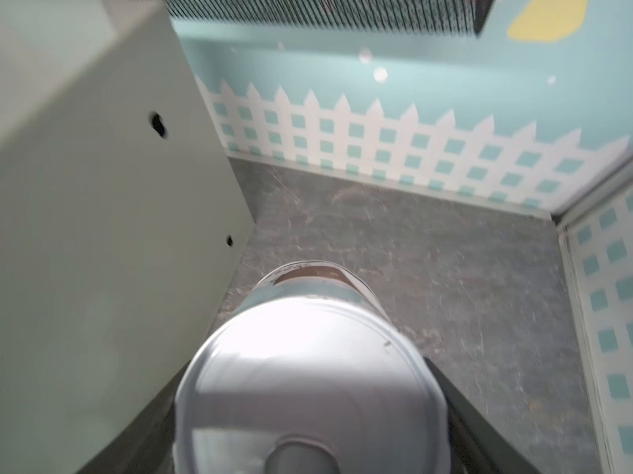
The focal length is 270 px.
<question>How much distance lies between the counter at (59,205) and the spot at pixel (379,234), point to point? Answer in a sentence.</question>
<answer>The counter at (59,205) and the spot at pixel (379,234) sit about 44.4 cm from each other.</answer>
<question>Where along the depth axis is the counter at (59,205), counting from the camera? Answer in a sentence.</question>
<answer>The camera is separated from the counter at (59,205) by 18.0 cm.</answer>
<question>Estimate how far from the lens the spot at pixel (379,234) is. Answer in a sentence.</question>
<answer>The distance between the camera and the spot at pixel (379,234) comes out to 50.8 cm.</answer>
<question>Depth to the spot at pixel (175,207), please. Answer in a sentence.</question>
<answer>Relative to the camera, the spot at pixel (175,207) sits at a depth of 29.4 cm.</answer>
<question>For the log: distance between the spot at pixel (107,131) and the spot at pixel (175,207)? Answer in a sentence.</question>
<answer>A straight line from the spot at pixel (107,131) to the spot at pixel (175,207) would be 10.4 cm long.</answer>
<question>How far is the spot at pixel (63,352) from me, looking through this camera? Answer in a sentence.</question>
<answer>The scene depth at the spot at pixel (63,352) is 20.7 cm.</answer>
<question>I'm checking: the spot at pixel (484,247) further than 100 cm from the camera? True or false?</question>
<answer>False.</answer>
